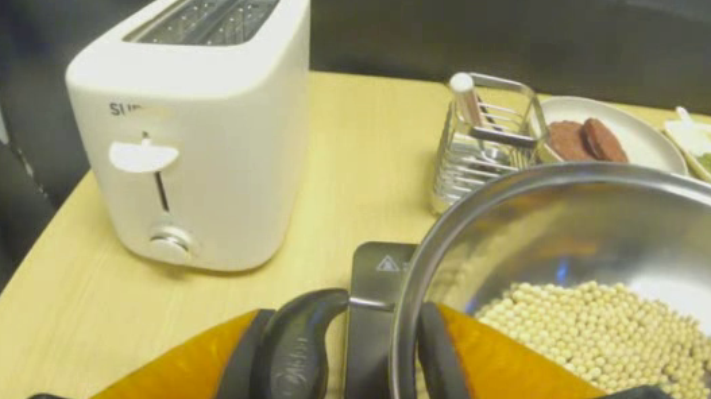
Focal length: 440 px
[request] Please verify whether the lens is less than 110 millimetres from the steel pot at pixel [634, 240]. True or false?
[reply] false
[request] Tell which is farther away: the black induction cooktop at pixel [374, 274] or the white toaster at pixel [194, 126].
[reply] the black induction cooktop
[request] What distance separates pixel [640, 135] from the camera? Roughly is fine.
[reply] roughly 507 millimetres
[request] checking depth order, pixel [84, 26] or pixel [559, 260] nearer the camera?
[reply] pixel [559, 260]
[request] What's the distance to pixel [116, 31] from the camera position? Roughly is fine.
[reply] roughly 236 millimetres
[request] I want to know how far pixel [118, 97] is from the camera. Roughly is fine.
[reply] roughly 200 millimetres
